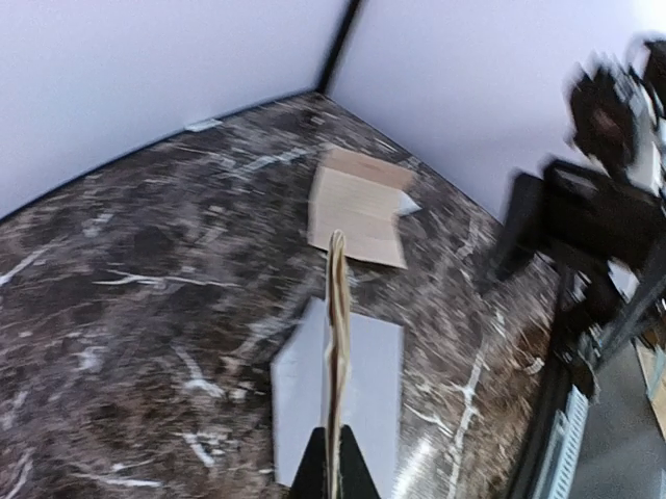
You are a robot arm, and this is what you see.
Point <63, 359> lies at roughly 11.3 inches from the camera.
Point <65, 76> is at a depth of 13.0 inches.
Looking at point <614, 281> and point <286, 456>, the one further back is point <614, 281>.
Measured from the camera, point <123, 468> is 9.8 inches away.
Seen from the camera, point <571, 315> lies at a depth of 21.6 inches.
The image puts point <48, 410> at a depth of 9.9 inches.
